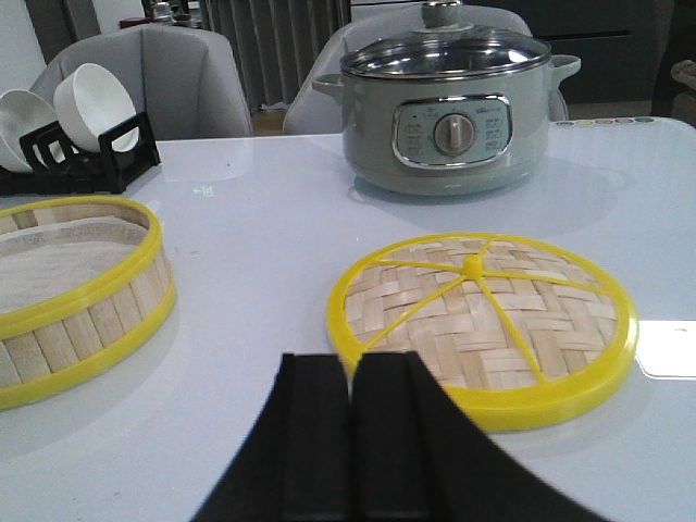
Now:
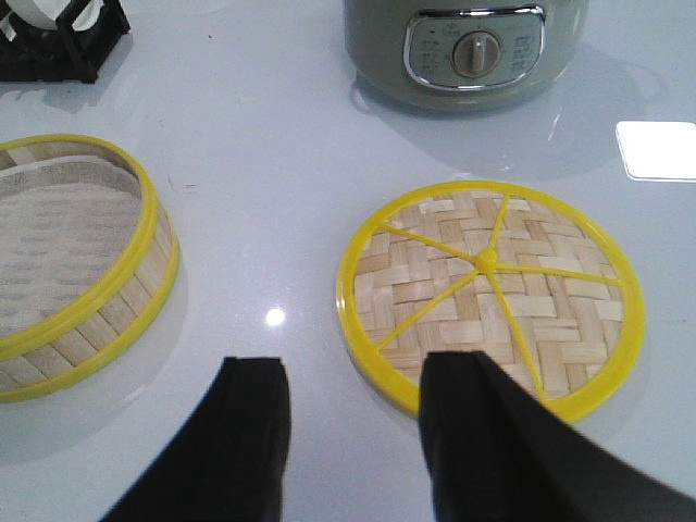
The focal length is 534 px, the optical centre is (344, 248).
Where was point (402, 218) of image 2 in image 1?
[393, 256]
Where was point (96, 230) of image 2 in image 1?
[100, 269]
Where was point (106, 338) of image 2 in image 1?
[91, 348]
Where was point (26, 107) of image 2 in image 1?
hidden
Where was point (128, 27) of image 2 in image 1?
[159, 161]
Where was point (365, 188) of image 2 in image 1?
[360, 249]
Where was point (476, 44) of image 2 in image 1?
[453, 124]
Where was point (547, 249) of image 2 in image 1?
[532, 266]
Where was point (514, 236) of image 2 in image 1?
[500, 257]
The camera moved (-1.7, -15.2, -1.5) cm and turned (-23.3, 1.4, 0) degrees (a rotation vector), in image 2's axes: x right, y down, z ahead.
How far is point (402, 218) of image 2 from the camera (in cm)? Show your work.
Same point in image 1: (393, 256)
Lens distortion: small
Without the rotation = (393, 256) rotated by (23.3, -1.4, 0) degrees = (383, 28)
Parallax in y = 28 − 218 = -190 px
Pixels from centre = 28 − 248 = -220 px
Depth = (focal length × move down − pixels from centre × move ahead) ÷ parallax = (534 × (-15.2) − (-220) × (-1.5)) ÷ (-190) = (-8116.8 − 330) ÷ (-190) = -8446.8 ÷ (-190) = 44.5 cm
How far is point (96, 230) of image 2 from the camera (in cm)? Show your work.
Same point in image 1: (100, 269)
Lens distortion: small
Without the rotation = (100, 269) rotated by (23.3, -1.4, 0) degrees = (66, 41)
Parallax in y = 41 − 230 = -189 px
Pixels from centre = 41 − 248 = -207 px
Depth = (focal length × move down − pixels from centre × move ahead) ÷ parallax = (534 × (-15.2) − (-207) × (-1.5)) ÷ (-189) = (-8116.8 − 310.5) ÷ (-189) = -8427.3 ÷ (-189) = 44.6 cm
